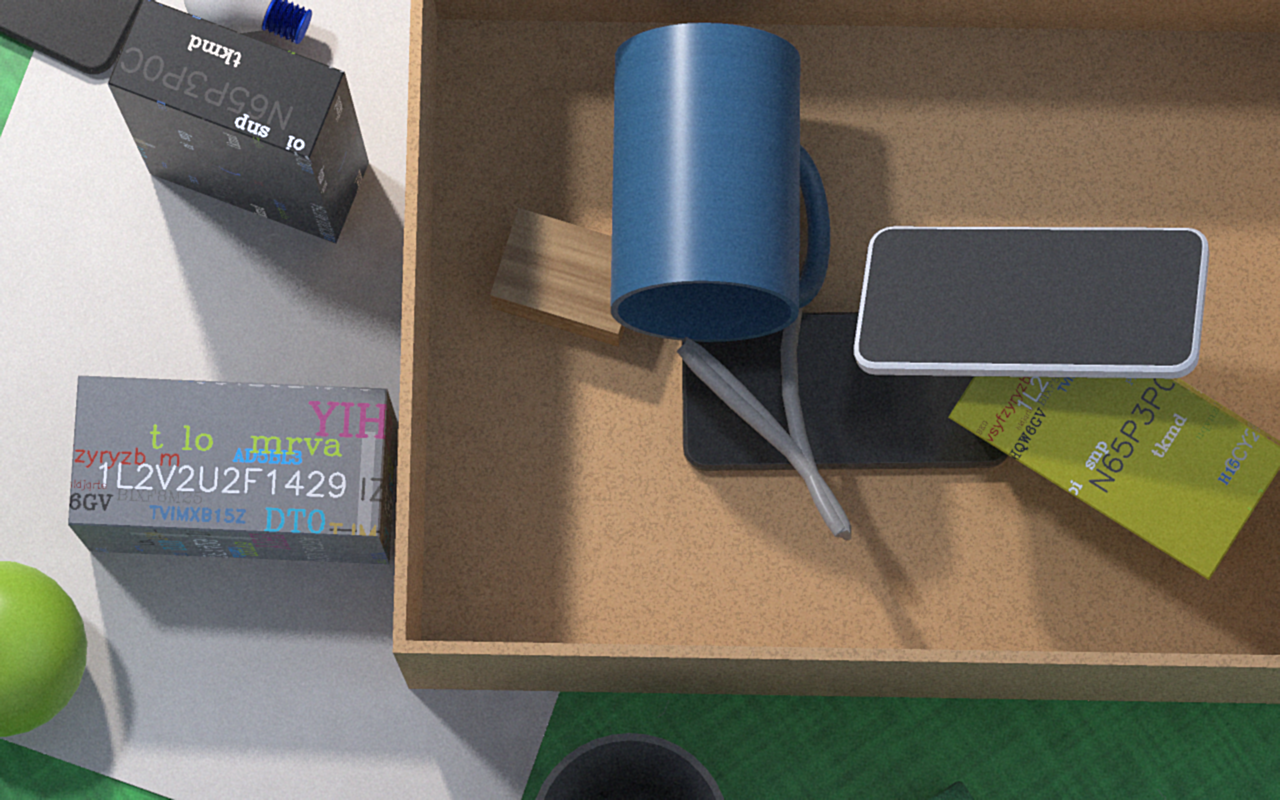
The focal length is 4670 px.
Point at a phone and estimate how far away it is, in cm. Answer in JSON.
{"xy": [1033, 302], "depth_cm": 191.5}
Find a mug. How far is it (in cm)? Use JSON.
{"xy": [712, 185], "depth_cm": 193.0}
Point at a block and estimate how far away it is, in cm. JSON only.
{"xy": [557, 277], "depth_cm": 199.9}
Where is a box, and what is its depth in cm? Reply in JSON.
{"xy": [240, 119], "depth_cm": 188.2}
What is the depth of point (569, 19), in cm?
204.7
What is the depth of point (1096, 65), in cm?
204.5
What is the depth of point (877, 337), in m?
1.923
